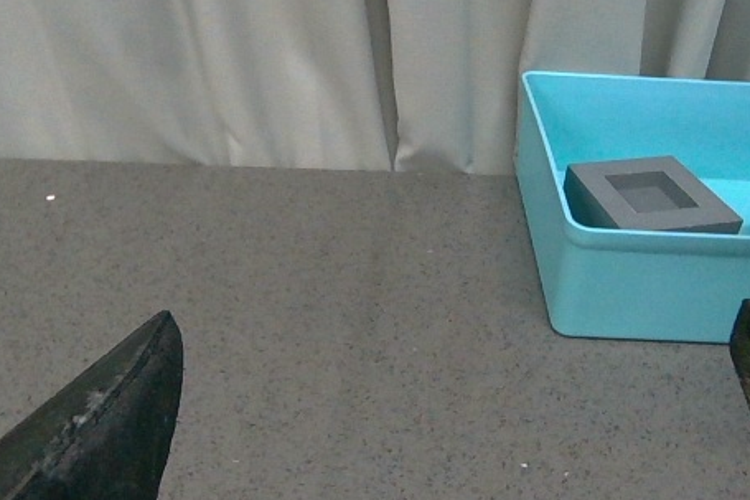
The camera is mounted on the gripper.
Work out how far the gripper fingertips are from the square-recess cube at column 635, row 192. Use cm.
About 43.2 centimetres straight-line.
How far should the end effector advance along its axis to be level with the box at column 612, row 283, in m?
The box at column 612, row 283 is 0.268 metres ahead.
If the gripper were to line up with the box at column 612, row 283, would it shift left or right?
Right, judging by the image.
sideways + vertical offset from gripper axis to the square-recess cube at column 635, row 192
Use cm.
It's 17.8 centimetres to the right and 17.1 centimetres down in the gripper's frame.
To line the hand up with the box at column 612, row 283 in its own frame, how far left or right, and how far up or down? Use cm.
To line the gripper up with the box at column 612, row 283 in its own frame, it should move 13.8 centimetres to the right and 19.1 centimetres down.
